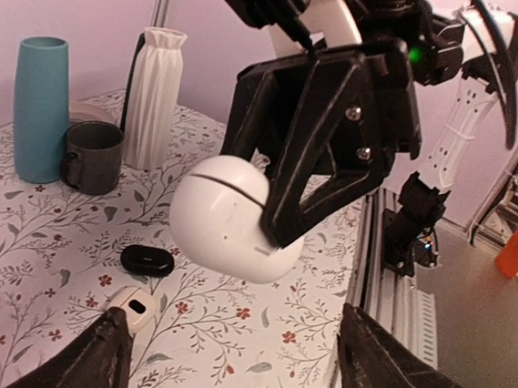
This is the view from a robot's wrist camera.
Which way would a fan aimed from the white ribbed vase near 155,89 at the teal cylindrical vase near 41,85 push the air, left or right as seen by the camera? left
Treating the image as a 2D array with row 0 at the bottom, is the white ribbed vase near 155,89 in a lower-numbered row than the dark mug? no
After rotating the image 360 degrees, does the white ribbed vase near 155,89 appear to the left of the teal cylindrical vase near 41,85? no
Turned upside down, would this picture show the dark mug on the gripper's right? yes
If the photo is rotated 90 degrees clockwise, which ends up farther left: the teal cylindrical vase near 41,85 or the dark mug? the dark mug
